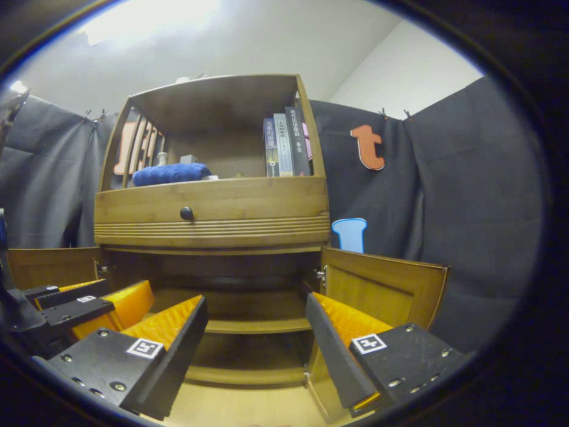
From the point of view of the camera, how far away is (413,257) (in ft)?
2.752

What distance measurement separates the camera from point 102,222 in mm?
290

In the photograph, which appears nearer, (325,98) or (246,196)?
(246,196)

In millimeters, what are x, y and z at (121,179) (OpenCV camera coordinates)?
(-690, -176, 611)

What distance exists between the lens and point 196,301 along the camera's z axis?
12.2 centimetres

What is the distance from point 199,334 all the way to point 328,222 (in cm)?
31.2

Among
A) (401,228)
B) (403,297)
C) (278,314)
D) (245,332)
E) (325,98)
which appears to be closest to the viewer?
(403,297)

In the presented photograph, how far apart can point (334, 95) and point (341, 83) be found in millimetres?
268

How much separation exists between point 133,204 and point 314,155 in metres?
0.418

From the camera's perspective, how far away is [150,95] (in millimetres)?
440

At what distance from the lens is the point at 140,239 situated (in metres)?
0.304

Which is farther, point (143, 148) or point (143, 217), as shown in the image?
point (143, 148)

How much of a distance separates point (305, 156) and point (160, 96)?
22.27 inches

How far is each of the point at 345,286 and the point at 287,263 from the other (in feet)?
1.318

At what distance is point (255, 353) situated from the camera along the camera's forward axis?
538 mm

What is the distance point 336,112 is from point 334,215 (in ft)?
2.175

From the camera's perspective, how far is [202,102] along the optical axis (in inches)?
21.79

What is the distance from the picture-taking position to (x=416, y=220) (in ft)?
2.833

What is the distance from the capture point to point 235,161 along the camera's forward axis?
0.727 metres

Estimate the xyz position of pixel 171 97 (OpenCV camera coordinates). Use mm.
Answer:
(-375, -480, 487)

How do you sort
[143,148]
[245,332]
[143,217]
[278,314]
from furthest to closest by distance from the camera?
[143,148] → [278,314] → [245,332] → [143,217]

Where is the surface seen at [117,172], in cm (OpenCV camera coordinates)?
(-71.7, -21.7, 60.1)

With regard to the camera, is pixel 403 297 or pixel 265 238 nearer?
pixel 403 297
